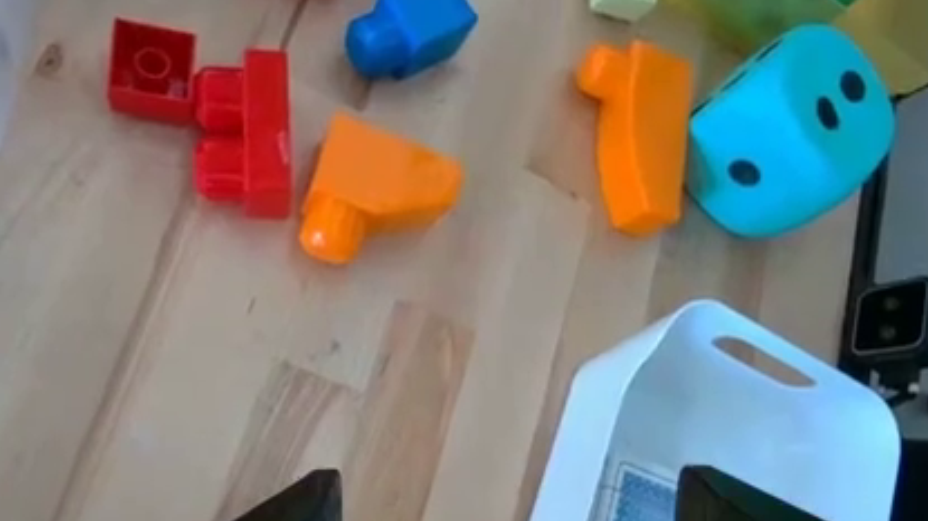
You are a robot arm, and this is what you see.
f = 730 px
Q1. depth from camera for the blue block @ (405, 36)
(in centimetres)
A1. About 33.0 cm.

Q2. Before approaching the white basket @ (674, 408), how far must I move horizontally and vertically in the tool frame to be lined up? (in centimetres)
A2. The gripper should go 10.5 cm right and 9.0 cm down.

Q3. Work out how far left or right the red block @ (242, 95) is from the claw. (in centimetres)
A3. Close to 9.6 cm left.

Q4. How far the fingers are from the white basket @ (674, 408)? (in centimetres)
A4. Looks like 28.3 cm.

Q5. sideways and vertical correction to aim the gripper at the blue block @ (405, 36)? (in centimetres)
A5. Jog 3.1 cm left and 8.6 cm up.

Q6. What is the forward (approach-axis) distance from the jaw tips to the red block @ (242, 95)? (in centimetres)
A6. 22.2 cm forward.

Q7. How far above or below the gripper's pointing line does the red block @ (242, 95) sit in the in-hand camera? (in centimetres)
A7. Jog 6.0 cm up.

